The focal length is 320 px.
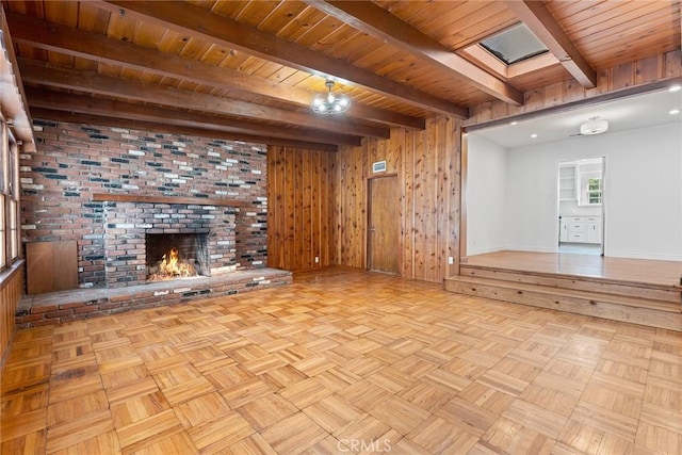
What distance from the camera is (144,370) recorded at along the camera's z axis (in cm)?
225

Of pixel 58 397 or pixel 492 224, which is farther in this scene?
pixel 492 224

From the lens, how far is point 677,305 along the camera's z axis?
10.1ft

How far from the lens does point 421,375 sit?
215 cm

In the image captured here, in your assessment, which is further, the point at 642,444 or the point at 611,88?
the point at 611,88

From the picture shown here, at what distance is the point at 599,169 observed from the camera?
7.45 metres

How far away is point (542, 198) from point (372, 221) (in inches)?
135

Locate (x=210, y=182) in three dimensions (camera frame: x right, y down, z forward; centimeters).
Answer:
(-210, -72, 515)

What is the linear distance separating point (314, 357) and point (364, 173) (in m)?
4.41

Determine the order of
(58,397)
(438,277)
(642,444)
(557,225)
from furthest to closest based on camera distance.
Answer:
(557,225) → (438,277) → (58,397) → (642,444)

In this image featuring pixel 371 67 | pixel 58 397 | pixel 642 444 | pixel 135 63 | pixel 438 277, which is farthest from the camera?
pixel 438 277

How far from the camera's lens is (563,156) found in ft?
20.0

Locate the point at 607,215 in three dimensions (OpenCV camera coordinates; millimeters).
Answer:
(4640, -204, 5578)

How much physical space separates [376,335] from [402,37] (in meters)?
2.45

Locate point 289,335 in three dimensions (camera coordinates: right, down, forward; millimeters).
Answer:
(-467, 973, 2900)

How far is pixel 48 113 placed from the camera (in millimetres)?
3908

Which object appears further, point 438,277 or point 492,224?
point 492,224

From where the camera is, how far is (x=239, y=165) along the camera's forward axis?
18.0 ft

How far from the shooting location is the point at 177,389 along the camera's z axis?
2.00 metres

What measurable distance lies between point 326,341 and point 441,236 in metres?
2.96

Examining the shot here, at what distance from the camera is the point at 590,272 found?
3.98m

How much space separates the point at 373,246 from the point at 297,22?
440 centimetres

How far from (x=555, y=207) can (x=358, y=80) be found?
5.12 meters
